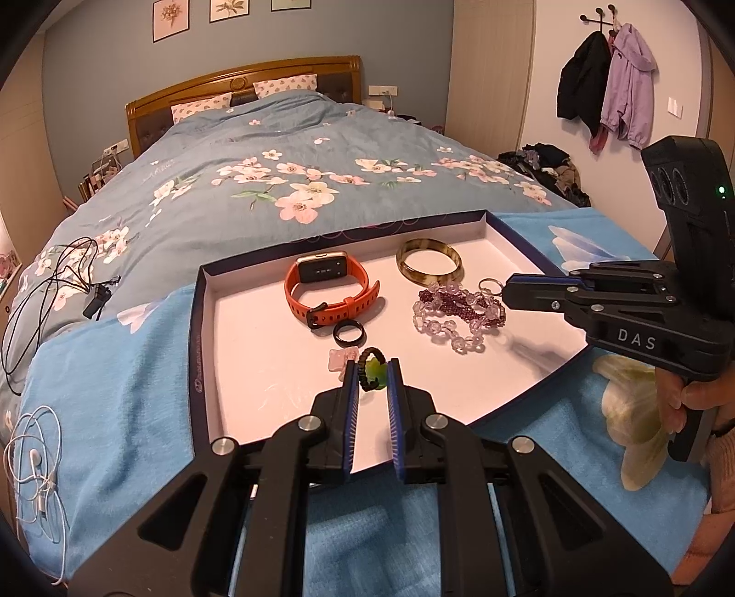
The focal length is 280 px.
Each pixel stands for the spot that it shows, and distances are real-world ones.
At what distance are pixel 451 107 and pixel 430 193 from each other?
221.6 cm

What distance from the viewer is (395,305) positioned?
224mm

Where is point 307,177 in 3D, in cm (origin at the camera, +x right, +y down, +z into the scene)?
(-13.8, -25.8, 57.1)

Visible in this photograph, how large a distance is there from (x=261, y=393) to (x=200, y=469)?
0.12 m

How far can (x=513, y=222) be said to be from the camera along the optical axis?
0.33m

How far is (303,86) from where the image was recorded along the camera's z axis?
1.47 m

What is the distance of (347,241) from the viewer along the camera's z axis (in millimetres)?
251

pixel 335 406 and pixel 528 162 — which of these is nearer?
pixel 335 406

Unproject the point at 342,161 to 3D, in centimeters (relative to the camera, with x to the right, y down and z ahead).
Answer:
(-8.2, -39.8, 76.8)

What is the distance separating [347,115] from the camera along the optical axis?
54.91 inches

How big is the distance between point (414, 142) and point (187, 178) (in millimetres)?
798

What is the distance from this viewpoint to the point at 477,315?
214 mm

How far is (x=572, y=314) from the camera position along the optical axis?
0.406ft

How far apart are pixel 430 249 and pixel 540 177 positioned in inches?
58.16

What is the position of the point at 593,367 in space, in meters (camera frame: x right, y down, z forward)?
(0.187, 0.060, 0.177)

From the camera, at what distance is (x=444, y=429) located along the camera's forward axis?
0.07 m

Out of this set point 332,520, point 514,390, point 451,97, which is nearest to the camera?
point 332,520

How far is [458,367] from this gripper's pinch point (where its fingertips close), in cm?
8.2

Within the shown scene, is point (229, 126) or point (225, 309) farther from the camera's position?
point (229, 126)

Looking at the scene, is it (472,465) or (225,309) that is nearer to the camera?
(472,465)

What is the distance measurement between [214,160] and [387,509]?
0.84 meters

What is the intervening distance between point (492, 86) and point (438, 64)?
605 mm

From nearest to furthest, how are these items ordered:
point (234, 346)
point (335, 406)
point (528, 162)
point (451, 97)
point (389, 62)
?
point (335, 406) → point (234, 346) → point (528, 162) → point (389, 62) → point (451, 97)

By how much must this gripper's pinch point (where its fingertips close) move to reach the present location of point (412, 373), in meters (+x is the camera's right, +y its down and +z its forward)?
(0.028, 0.016, 0.050)

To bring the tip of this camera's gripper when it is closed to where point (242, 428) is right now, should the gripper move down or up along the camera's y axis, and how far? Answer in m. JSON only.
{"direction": "down", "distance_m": 0.046}

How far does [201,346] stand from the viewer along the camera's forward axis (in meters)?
0.17

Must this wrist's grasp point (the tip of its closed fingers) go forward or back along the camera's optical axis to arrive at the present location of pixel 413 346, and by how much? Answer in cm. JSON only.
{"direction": "forward", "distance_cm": 6.5}
